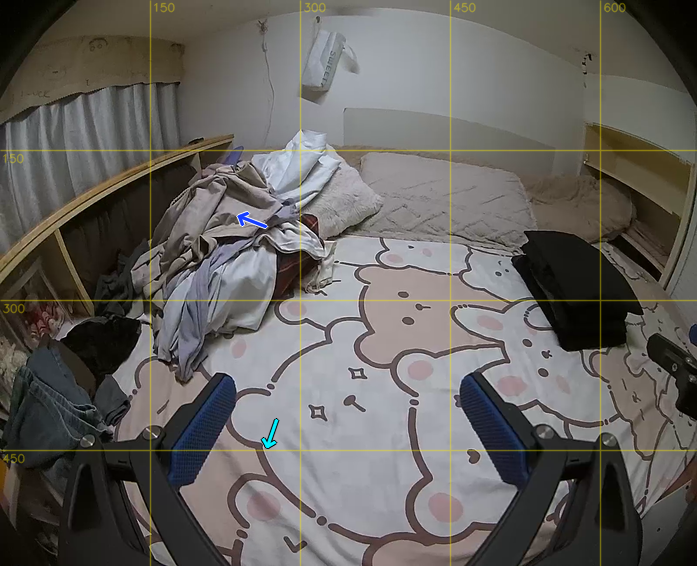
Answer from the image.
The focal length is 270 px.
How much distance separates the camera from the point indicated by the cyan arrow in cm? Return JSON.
{"answer_cm": 32.2}
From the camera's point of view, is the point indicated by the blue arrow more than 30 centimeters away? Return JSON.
{"answer": true}
